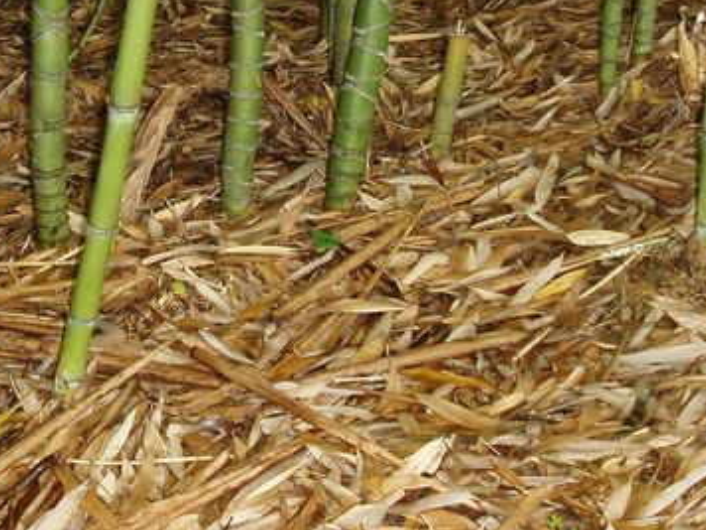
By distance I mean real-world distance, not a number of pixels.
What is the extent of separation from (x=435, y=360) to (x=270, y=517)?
1.01ft

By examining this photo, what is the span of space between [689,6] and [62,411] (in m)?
1.44

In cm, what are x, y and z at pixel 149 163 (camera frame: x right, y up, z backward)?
(-28, 14, -189)

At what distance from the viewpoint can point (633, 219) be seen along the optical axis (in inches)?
72.1

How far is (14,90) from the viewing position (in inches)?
88.3

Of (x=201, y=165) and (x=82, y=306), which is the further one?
(x=201, y=165)

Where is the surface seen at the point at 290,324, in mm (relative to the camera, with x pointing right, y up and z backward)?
(-75, -70, -1661)

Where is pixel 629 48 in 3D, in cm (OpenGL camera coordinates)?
(44, 34, -225)

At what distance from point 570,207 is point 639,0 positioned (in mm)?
456

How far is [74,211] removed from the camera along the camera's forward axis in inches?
73.1

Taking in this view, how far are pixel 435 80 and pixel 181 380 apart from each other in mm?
863

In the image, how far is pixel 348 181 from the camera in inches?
72.3

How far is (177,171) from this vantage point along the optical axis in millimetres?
1982

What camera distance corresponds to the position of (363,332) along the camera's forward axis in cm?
166

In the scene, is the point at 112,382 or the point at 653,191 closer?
the point at 112,382

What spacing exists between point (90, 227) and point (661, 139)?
94 centimetres

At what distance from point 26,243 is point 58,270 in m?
0.09

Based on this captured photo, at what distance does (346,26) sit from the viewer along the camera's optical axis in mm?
2009

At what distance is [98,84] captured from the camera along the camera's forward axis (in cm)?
222

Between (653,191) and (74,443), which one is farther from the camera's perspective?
(653,191)

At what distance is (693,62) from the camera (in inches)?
82.1
